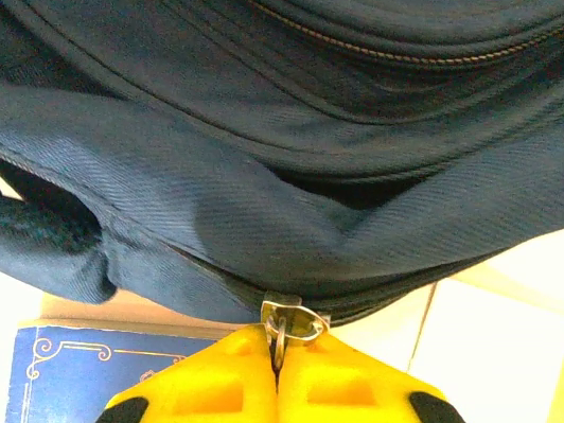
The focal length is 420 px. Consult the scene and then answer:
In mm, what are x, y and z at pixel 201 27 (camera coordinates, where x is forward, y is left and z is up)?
(149, 29, 67)

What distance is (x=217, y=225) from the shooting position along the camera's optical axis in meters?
0.100

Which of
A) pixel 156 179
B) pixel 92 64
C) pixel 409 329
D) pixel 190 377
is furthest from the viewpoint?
pixel 409 329

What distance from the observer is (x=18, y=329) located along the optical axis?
0.183 metres

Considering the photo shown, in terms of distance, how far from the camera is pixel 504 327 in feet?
0.706

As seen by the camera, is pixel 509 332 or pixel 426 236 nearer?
pixel 426 236

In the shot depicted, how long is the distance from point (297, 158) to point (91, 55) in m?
0.080

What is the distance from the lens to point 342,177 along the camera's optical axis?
14.6 centimetres

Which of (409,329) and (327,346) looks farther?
(409,329)

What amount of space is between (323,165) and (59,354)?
0.454 ft

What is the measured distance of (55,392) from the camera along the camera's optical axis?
17.7 centimetres

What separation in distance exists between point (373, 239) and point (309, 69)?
0.247 ft

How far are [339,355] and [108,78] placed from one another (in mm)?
116

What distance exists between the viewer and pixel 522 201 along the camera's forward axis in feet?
0.367

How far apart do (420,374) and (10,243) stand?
0.614 ft

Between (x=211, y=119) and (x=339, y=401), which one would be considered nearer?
(x=339, y=401)

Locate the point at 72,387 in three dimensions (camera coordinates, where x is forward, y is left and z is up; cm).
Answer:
(17.8, 9.0, -7.6)

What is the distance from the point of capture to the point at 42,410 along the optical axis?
177 millimetres

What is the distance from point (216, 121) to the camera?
0.470 ft

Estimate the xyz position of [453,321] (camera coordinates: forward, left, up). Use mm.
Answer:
(211, -85, -55)

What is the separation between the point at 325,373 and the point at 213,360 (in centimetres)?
2.0

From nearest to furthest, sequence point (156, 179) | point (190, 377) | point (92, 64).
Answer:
point (190, 377) < point (156, 179) < point (92, 64)

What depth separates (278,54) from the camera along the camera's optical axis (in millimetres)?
149
